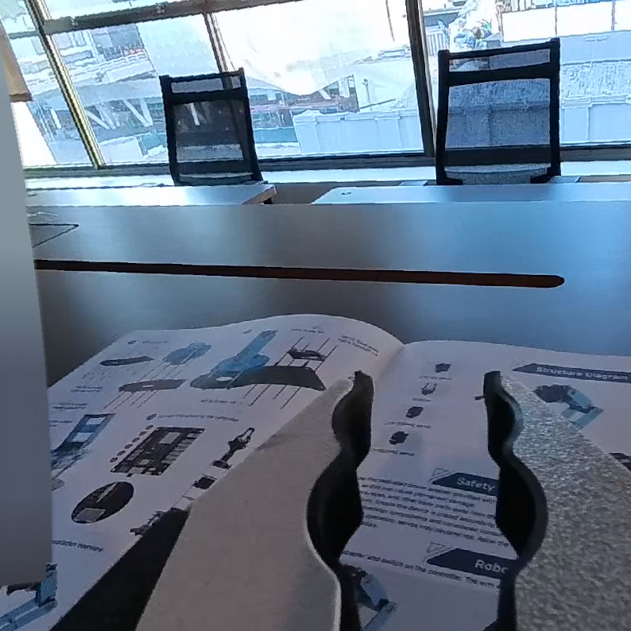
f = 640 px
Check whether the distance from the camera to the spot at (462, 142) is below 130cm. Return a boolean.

false

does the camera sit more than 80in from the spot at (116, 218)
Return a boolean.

false

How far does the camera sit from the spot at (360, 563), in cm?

The camera is 22.5cm from the spot at (360, 563).

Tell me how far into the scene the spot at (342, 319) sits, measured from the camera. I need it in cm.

Estimated at 39.1cm.

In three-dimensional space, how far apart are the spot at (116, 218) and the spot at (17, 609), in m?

roughly 0.588m

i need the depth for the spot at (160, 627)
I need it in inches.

Approximately 3.0in.

